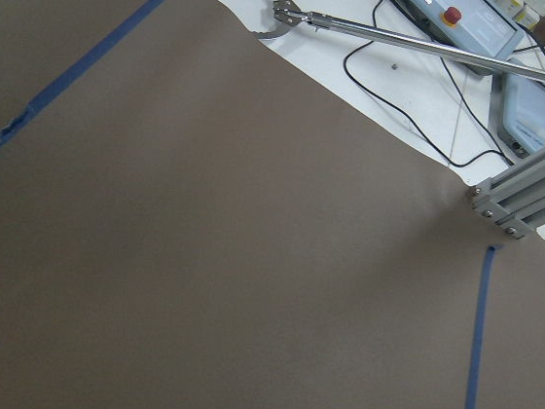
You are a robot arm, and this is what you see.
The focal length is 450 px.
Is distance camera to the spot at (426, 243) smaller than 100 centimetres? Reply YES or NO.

YES

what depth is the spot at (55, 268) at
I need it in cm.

The camera is 29.3 centimetres from the spot at (55, 268).

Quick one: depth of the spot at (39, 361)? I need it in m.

I'd estimate 0.268 metres.

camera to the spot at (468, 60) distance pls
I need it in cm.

Its depth is about 77.6 centimetres.

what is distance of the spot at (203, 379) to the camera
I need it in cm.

The depth is 30.6 centimetres.

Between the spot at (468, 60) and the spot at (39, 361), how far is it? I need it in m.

Best guess: 0.777 metres.

